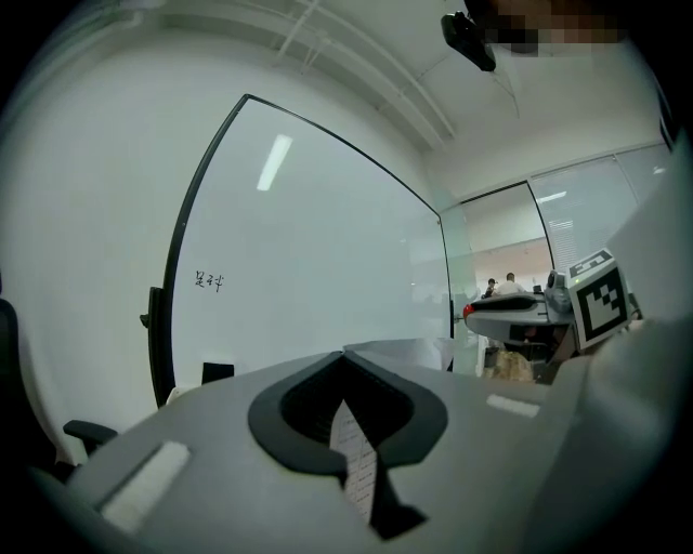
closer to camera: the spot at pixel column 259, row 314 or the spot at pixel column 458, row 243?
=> the spot at pixel column 259, row 314
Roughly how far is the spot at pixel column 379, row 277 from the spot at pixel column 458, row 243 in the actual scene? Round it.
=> 1.19 meters
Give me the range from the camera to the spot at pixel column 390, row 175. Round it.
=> 0.66 meters
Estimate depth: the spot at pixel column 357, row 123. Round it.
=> 1.19 meters
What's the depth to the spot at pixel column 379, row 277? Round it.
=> 0.50 meters
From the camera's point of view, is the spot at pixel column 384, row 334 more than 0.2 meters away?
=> yep
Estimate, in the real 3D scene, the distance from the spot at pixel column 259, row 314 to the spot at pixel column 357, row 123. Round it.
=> 1.75 meters
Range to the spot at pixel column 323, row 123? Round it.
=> 0.90 meters
